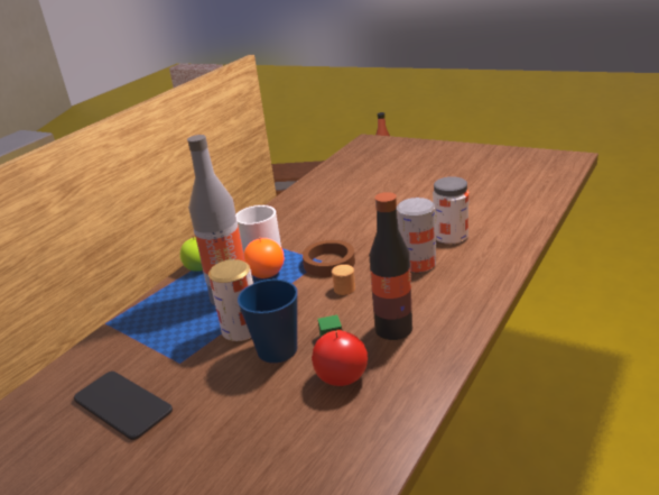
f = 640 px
Prompt: Compute the norm of the vector from the can near 228,294 to the jar near 451,210. Roughly is fine. Reply in plain English.
Response: It's about 46 cm.

Prompt: Is the camera closer to the bottle near 212,213 than to the jar near 451,210? Yes or no?
Response: Yes

Prompt: Next: the spot at pixel 355,320 or the spot at pixel 254,213, which is closer to the camera? Reply in plain English.
Response: It looks like the spot at pixel 355,320 is nearer.

Prompt: Which is the more distant of the can near 228,294 and the spot at pixel 3,365? Reply in plain English.
Response: The spot at pixel 3,365 sits farther back.

Prompt: Verify: the spot at pixel 420,387 has smaller depth from the camera than the spot at pixel 250,228. Yes or no?
Response: Yes

